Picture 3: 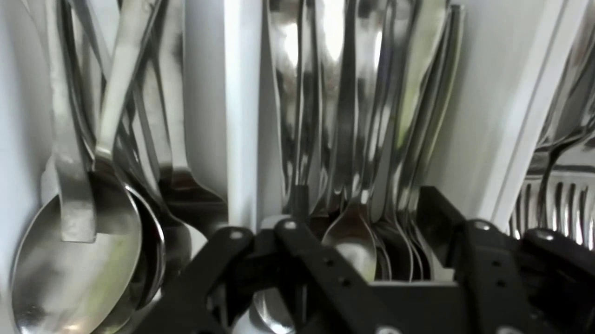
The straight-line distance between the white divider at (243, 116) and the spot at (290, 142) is 0.039m.
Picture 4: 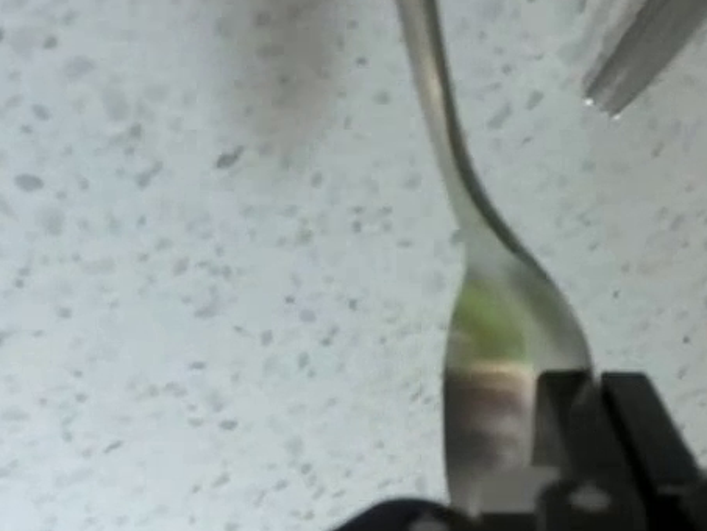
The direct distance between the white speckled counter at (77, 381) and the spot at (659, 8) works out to 0.123m.
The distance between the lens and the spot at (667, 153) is 0.235m.
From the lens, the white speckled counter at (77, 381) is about 0.185m away.
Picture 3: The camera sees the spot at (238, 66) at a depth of 0.138m.
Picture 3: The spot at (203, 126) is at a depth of 0.182m.
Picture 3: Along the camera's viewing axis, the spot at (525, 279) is 0.115m out.
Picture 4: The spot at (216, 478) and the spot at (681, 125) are 0.117m apart.
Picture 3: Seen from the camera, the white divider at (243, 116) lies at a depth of 0.148m.
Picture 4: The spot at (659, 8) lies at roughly 0.210m from the camera.
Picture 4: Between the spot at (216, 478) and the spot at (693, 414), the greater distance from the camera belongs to the spot at (693, 414).
